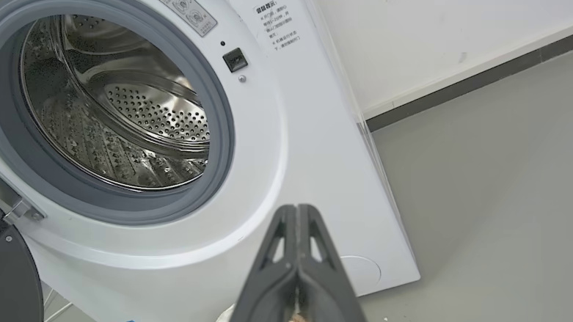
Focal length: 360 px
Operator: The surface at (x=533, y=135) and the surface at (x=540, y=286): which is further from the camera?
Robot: The surface at (x=533, y=135).
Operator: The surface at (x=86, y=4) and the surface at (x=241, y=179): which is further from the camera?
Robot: The surface at (x=241, y=179).
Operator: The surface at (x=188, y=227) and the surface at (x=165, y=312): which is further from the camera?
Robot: The surface at (x=165, y=312).
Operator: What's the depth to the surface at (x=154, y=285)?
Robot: Approx. 63.0 centimetres.
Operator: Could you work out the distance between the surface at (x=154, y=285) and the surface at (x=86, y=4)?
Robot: Approx. 45.0 centimetres.
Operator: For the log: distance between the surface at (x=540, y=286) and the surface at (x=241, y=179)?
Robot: Approx. 49.3 centimetres.
